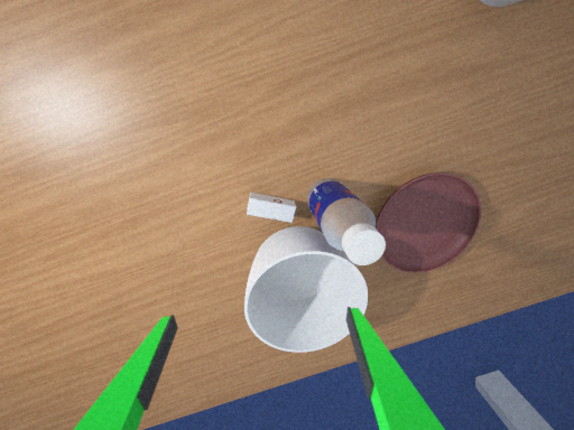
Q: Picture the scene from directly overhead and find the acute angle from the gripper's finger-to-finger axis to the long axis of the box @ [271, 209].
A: Approx. 15 degrees
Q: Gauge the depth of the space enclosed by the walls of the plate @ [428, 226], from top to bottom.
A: Approx. 13 mm
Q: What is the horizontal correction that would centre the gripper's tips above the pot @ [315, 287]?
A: Approx. 110 mm
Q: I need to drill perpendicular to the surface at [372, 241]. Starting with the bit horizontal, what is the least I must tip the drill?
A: Approx. 90 degrees
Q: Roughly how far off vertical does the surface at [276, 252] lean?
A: Approx. 3 degrees
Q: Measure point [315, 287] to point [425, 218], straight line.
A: Approx. 165 mm
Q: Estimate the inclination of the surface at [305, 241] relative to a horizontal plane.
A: Approx. 85 degrees
